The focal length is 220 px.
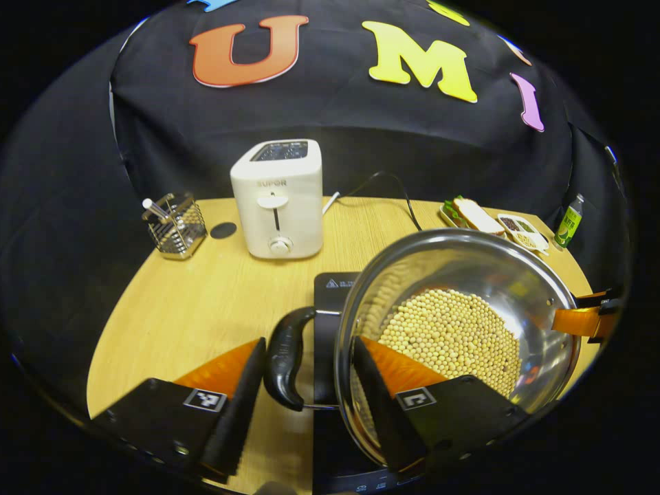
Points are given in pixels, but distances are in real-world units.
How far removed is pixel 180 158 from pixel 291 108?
0.31 m

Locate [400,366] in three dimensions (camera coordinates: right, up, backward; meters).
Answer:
(0.039, -0.071, -0.097)

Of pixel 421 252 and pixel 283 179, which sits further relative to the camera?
pixel 283 179

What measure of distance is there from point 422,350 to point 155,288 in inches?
13.86

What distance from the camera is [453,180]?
544mm

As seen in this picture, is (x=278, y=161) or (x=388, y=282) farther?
(x=278, y=161)

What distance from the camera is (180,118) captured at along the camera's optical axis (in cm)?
34.8

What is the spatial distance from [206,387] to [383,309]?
0.15m

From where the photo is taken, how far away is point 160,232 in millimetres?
263

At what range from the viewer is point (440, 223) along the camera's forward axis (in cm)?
42.9

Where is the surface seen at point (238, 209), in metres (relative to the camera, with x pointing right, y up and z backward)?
(-0.118, 0.057, -0.265)

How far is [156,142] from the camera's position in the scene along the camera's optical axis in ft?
1.21

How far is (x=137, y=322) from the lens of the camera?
0.19 m

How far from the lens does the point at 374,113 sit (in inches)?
16.61

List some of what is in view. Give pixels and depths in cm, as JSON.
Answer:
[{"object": "cooktop", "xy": [333, 285], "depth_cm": 22.6}]

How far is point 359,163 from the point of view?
49.8 cm

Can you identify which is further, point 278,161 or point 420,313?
point 278,161

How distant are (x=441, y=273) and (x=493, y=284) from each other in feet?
0.25
